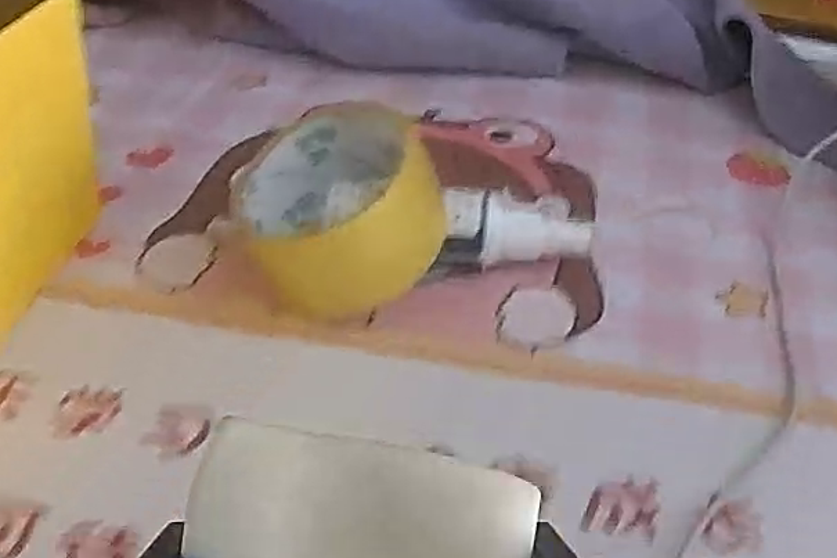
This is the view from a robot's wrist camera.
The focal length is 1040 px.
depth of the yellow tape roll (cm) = 39
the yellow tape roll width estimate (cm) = 8
